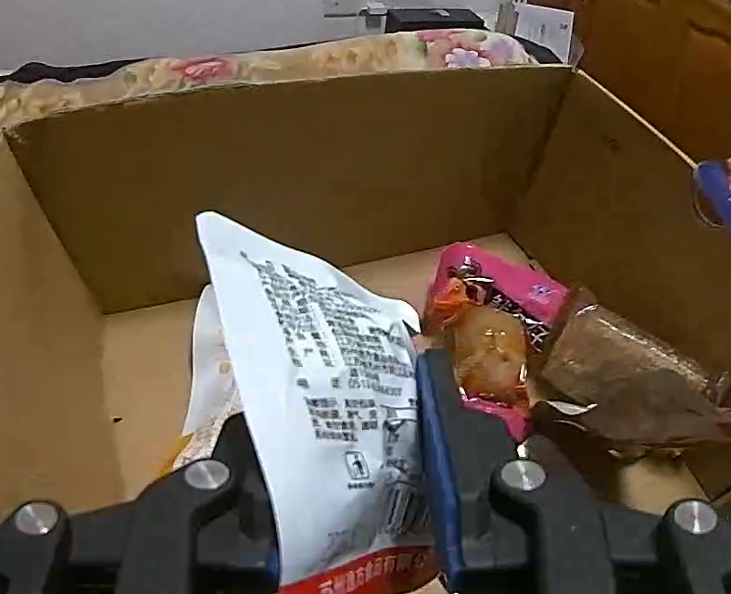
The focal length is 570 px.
Depth to point (319, 131), please.
=> about 26.6 cm
I need to know which of the pink packet at (488, 308) and point (705, 279) is farther from the camera.
=> the pink packet at (488, 308)
How far from the camera would you say point (444, 477) is?
=> about 8.6 cm
